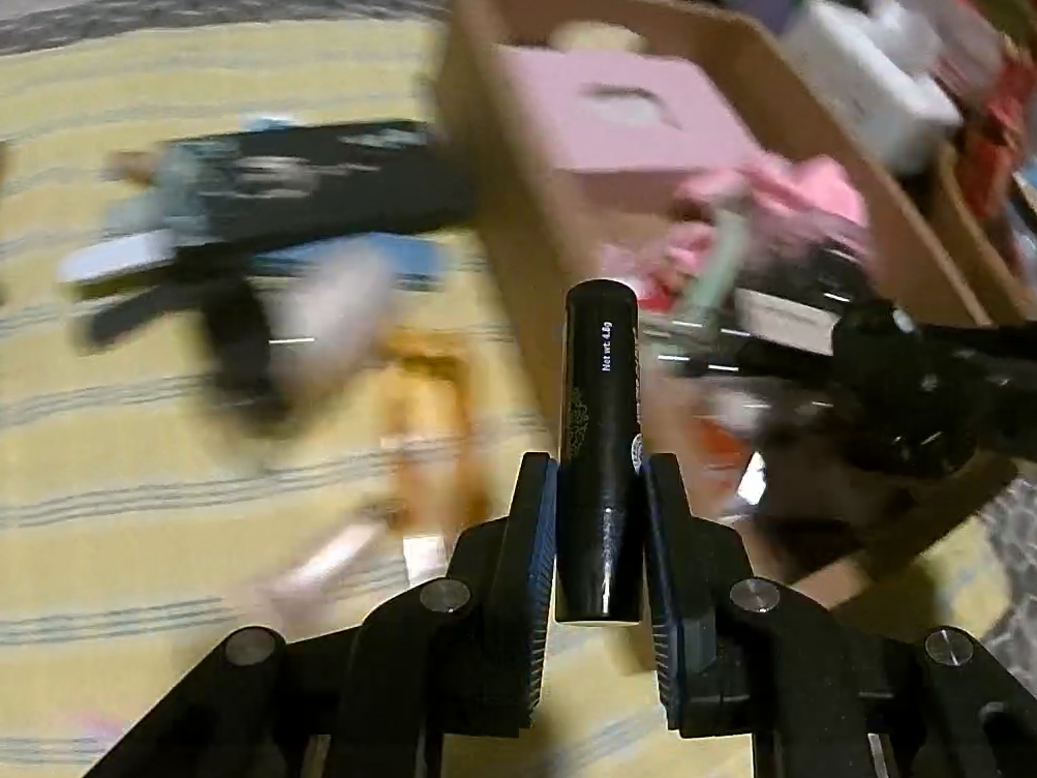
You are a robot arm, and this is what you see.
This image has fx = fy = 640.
Q1. To find the black flat pack in a copy of this photo flipped top-to-bottom, should you look on the left or right? Answer in JSON.
A1. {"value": "left"}

Q2. Trimming the image upward from its lower edge, which of the black flat pack or the black tube is the first to be trimmed off? Answer in JSON.
A2. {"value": "the black tube"}

Q3. Would the claim 'the black tube sits to the left of the black flat pack from the camera's view' be a mistake? Answer in JSON.
A3. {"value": "yes"}

